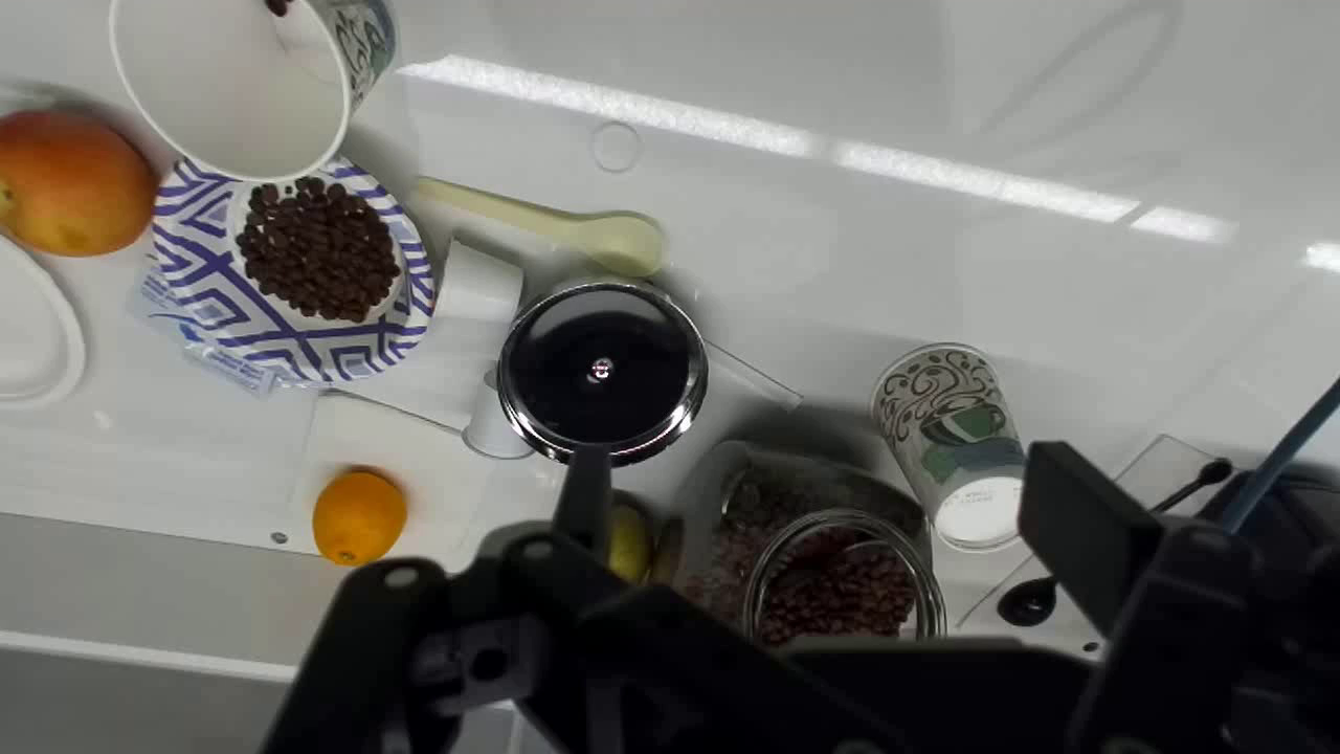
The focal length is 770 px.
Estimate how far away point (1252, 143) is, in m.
0.42
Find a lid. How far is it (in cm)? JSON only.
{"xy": [602, 368], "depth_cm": 48.4}
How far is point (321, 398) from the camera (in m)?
0.53
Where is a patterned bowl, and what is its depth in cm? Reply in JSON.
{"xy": [314, 349], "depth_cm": 47.7}
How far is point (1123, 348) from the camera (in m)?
0.50
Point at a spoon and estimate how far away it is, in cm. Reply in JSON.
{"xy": [1026, 605], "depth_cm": 63.3}
